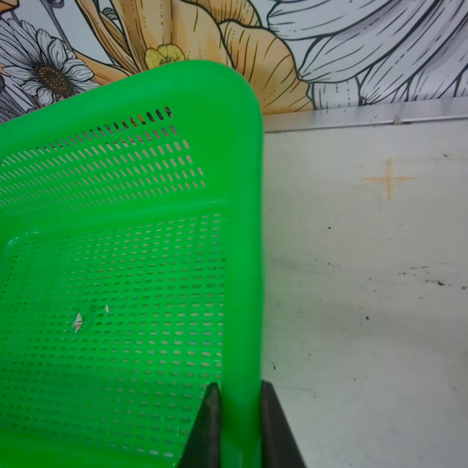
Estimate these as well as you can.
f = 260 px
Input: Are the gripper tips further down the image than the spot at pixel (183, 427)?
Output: no
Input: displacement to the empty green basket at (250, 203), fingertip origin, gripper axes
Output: 5 mm to the right, 55 mm up, 40 mm forward
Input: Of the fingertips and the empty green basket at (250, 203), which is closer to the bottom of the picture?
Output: the fingertips
